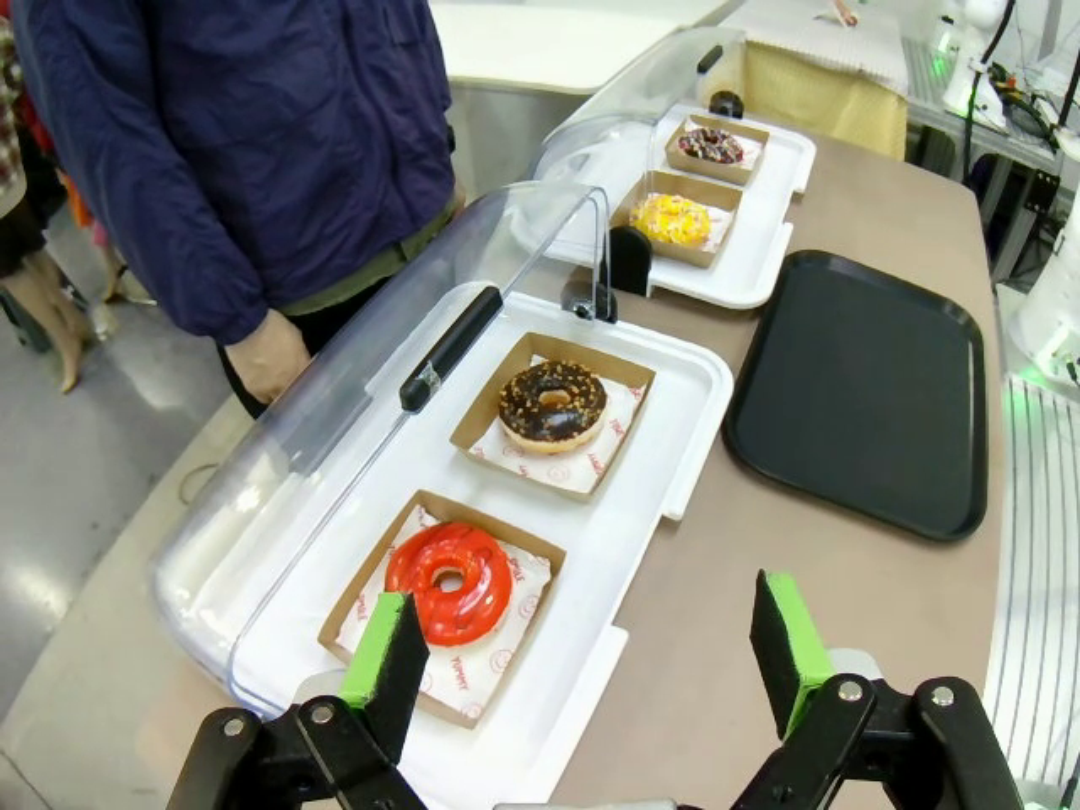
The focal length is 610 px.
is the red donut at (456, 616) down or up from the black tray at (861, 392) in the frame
down
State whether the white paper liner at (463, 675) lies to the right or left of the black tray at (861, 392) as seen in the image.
left
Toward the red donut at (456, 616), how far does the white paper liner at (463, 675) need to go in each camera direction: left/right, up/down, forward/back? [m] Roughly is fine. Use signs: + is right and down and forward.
(0.00, -0.05, -0.01)
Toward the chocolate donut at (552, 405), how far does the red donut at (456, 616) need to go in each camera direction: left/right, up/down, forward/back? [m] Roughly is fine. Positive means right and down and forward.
(0.07, -0.14, 0.12)
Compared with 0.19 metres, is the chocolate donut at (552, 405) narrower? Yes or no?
yes
